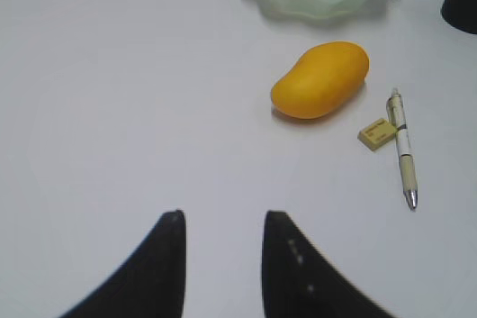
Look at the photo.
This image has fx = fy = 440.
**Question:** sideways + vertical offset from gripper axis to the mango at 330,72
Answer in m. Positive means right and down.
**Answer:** (0.111, 0.035)

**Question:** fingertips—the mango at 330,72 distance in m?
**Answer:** 0.346

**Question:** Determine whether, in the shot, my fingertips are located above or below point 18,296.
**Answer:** above

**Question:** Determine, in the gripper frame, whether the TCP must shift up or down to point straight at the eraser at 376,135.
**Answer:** down

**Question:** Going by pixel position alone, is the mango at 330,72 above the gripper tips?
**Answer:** yes

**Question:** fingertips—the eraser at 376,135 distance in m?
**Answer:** 0.349

